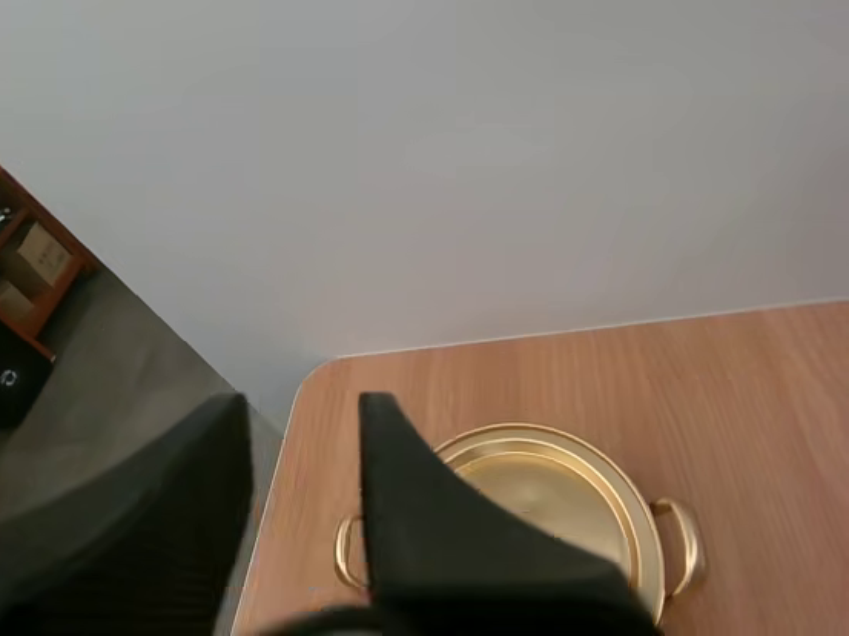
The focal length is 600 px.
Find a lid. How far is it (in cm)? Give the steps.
Location: (539, 473)
Edge pixels: (482, 428), (662, 562)
Apparent size = sqrt((662 - 482)^2 + (562 - 428)^2) = 224 px
True size: about 13.5 cm
Depth = focal length * true size / apparent size = 600 * 13.5 / 224 = 36.2 cm
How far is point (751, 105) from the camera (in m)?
0.352
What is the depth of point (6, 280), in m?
2.378
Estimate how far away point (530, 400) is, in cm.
50.0
